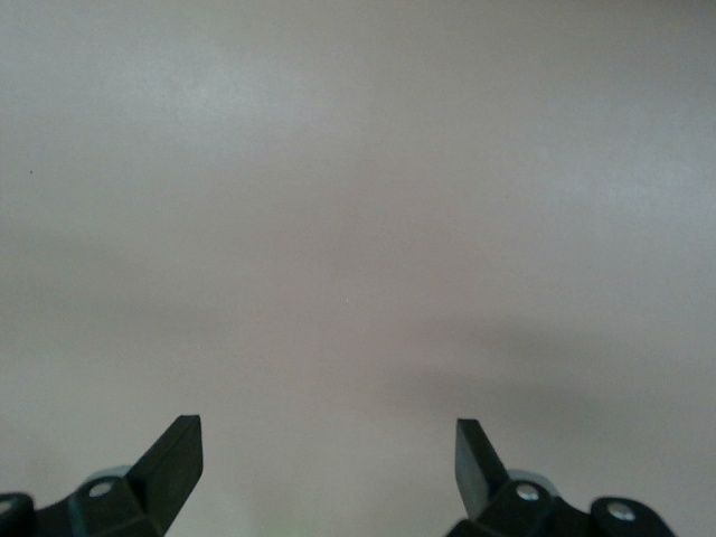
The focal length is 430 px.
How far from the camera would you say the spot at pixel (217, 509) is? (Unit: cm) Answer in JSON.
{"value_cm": 58.2}

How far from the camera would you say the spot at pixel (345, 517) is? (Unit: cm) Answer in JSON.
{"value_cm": 57.7}

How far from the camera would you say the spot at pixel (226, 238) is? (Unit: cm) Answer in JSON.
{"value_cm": 51.4}

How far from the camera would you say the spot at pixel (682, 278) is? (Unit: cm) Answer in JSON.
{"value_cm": 50.1}

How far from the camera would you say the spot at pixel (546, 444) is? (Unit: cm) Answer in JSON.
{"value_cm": 54.5}

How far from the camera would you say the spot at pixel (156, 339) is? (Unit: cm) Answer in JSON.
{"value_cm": 54.1}

